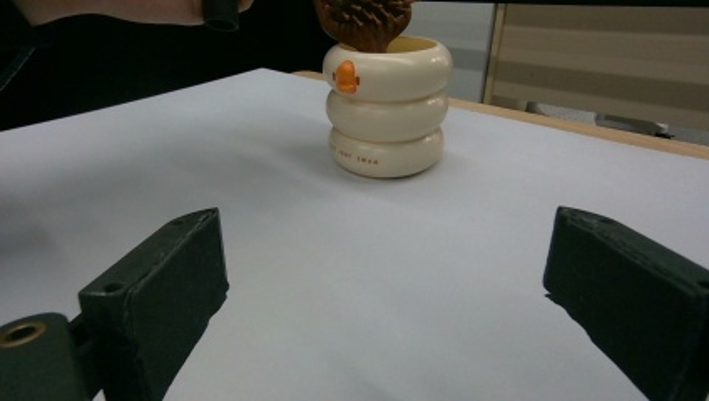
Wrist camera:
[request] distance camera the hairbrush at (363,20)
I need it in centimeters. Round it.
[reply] Close to 28 cm.
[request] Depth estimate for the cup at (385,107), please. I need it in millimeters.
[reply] Depth: 272 mm.
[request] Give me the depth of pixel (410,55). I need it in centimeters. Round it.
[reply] Close to 26 cm.
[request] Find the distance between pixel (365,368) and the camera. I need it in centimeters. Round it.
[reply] Depth: 16 cm.
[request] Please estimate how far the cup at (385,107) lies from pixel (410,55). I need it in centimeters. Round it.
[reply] Best guess: 4 cm.
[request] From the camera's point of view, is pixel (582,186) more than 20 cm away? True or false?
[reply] True
